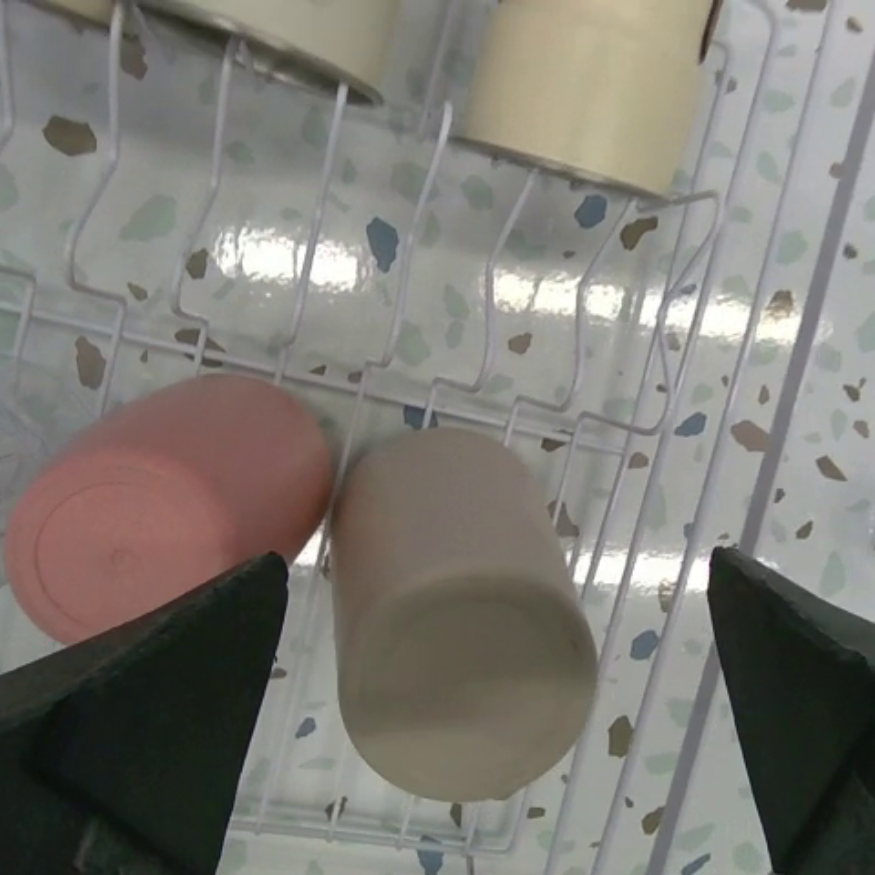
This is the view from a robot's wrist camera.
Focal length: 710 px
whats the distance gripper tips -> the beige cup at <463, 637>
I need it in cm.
Something like 2.4 cm.
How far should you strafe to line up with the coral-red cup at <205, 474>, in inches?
For the coral-red cup at <205, 474>: 2.9 in left.
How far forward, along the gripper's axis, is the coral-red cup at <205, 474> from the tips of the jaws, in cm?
Roughly 2.9 cm ahead of the tips.
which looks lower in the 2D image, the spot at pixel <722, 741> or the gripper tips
In the 2D image, the spot at pixel <722, 741> appears lower than the gripper tips.
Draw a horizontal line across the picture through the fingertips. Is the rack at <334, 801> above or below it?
The rack at <334, 801> appears below the fingertips in the picture.
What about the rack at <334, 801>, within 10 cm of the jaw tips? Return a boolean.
false
